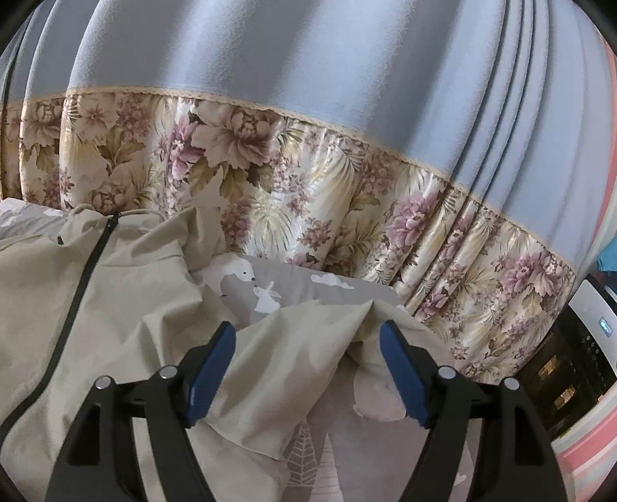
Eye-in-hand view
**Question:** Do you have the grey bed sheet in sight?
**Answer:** yes

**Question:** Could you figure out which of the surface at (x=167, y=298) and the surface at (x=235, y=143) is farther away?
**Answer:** the surface at (x=235, y=143)

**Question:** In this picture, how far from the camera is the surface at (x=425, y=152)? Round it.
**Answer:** 39 centimetres

